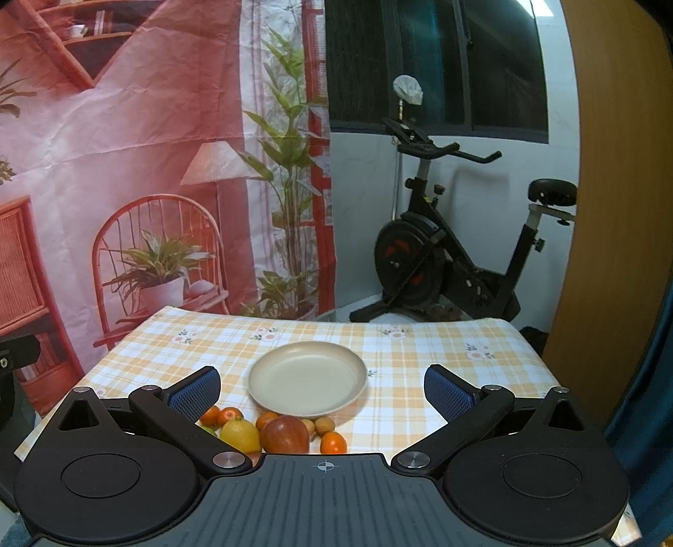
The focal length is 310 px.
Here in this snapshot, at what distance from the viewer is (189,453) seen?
5.8cm

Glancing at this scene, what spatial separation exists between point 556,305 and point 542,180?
2.220 ft

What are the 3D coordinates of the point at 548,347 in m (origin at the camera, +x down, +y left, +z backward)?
(0.157, -0.673, -0.743)

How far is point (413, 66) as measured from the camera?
157.6 centimetres

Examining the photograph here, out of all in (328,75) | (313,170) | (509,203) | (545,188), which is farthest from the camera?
(328,75)

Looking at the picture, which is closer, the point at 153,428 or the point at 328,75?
the point at 153,428

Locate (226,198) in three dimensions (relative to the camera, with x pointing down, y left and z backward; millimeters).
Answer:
(-292, 289, -900)

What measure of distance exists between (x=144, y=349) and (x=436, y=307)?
4.661 ft

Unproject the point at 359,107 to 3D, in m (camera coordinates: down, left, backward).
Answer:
(-1.149, -0.235, -1.680)

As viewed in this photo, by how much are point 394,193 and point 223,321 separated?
4.654 feet

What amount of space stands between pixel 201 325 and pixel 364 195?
127.6cm

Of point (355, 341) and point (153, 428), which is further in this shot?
point (355, 341)

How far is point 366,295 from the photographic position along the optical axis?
192.4 centimetres

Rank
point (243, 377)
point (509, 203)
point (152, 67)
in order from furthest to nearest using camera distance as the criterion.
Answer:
1. point (509, 203)
2. point (152, 67)
3. point (243, 377)

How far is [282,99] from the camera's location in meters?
0.917

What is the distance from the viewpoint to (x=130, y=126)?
0.617 m

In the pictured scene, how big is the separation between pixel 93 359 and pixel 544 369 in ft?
3.625

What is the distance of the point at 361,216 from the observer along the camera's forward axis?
5.679 feet

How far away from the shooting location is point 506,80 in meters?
1.102

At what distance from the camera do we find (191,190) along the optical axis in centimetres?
80.7

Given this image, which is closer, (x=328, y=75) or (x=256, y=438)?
(x=256, y=438)

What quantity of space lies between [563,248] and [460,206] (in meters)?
0.600

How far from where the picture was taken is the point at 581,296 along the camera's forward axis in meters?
0.627
